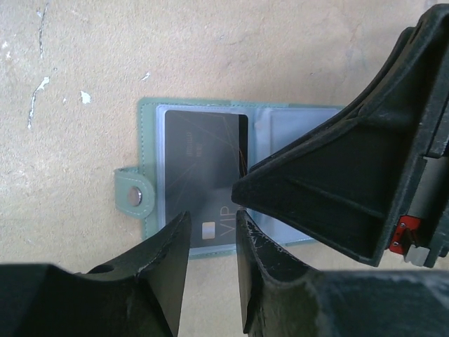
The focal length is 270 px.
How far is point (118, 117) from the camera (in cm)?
16.3
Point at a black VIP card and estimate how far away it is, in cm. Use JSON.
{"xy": [206, 143], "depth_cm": 17.0}
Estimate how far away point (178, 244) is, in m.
0.10
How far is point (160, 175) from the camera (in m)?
0.16
